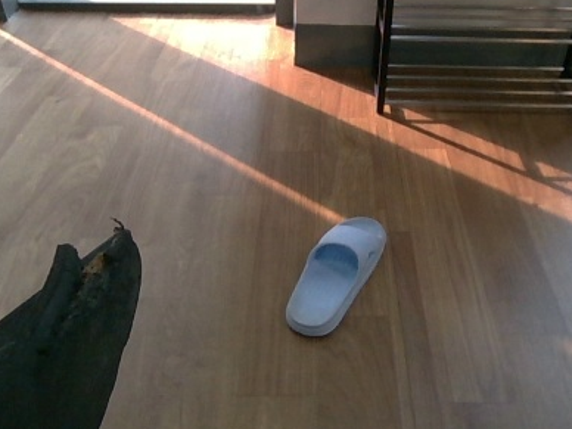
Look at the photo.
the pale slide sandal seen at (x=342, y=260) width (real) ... 3 in
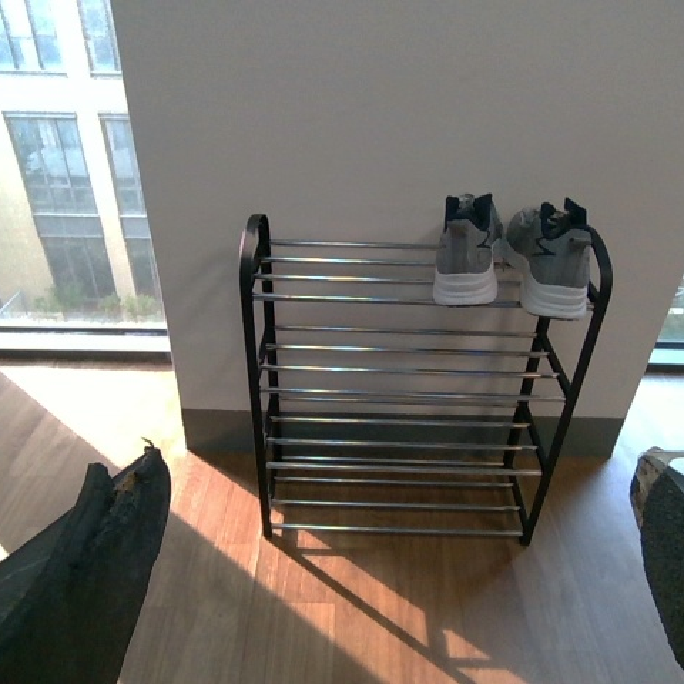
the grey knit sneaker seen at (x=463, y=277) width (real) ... 3 in
